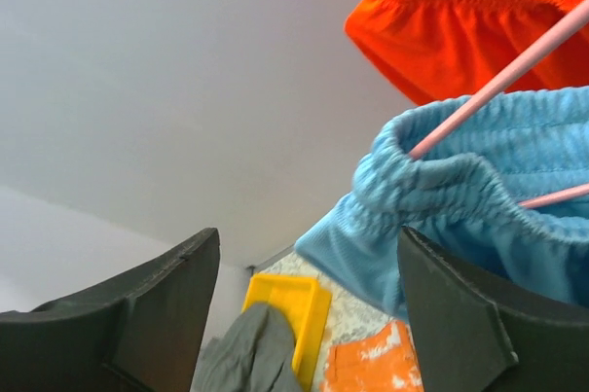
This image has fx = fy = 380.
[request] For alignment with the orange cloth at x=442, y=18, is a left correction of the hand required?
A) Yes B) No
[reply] B
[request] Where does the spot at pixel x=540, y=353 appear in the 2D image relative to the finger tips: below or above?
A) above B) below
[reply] B
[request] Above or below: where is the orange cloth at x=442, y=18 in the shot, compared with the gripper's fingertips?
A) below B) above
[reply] B
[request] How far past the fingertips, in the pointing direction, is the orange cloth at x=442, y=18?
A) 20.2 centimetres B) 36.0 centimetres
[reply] A
